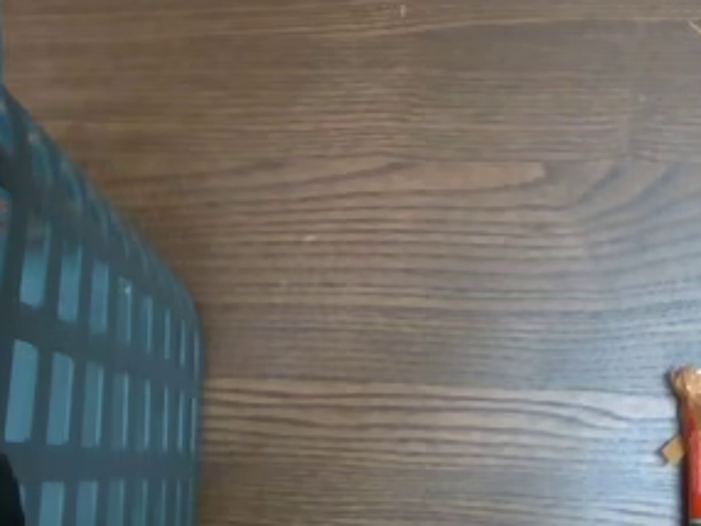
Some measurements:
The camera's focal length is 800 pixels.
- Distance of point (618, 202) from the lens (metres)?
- about 0.417 metres
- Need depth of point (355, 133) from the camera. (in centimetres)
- about 45.7 centimetres
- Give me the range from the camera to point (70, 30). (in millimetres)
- about 512 millimetres
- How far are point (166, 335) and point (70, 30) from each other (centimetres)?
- about 24.9 centimetres
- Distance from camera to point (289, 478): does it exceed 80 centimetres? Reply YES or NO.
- NO
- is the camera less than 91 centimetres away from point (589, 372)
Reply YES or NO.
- YES
